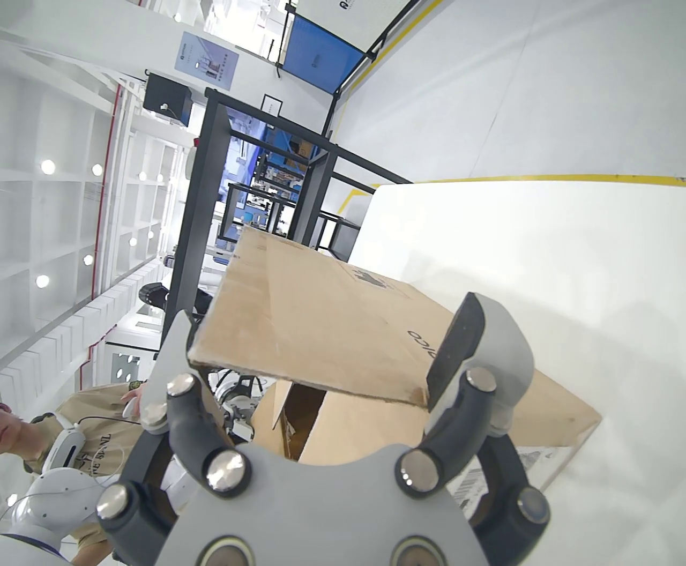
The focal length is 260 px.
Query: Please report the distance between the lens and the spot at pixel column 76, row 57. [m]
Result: 2.474 m, roughly.
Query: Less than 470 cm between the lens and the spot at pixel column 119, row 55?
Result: Yes
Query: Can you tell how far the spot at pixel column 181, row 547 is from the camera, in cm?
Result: 4.6 cm from the camera.
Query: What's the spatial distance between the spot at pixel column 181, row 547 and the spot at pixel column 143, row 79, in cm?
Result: 425.6 cm or so.
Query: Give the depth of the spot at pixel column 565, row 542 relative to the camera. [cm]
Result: I'd estimate 17.8 cm.
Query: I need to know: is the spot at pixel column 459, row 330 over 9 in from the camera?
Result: No
